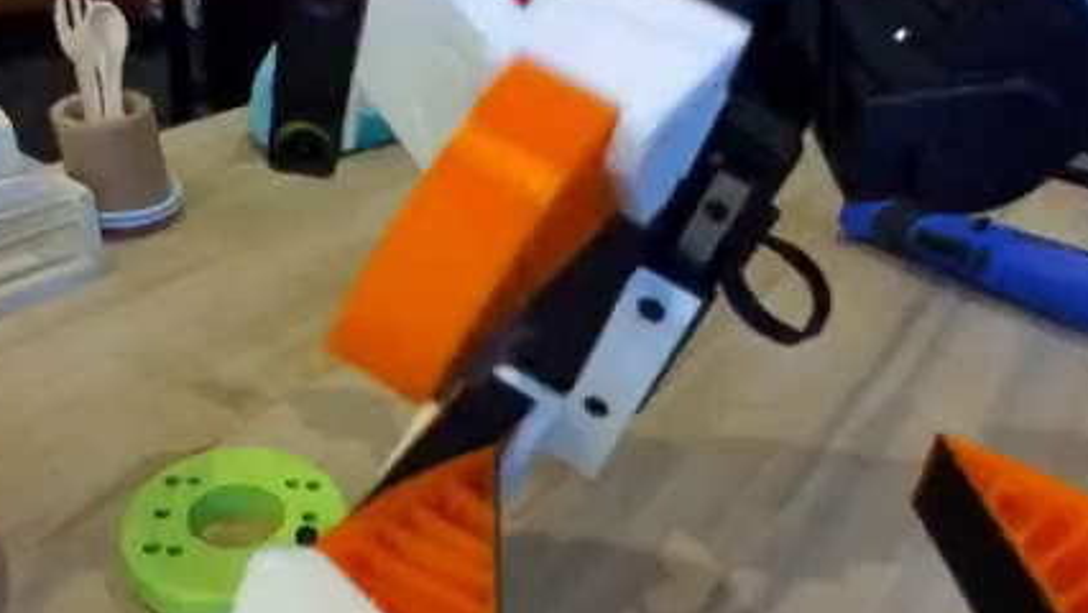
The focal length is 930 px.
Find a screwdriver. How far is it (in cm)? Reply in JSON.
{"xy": [1004, 256], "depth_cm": 59.9}
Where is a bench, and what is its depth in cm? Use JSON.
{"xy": [798, 601], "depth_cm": 38.8}
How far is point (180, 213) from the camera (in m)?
0.609
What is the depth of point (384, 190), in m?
0.665
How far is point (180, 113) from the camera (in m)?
2.687
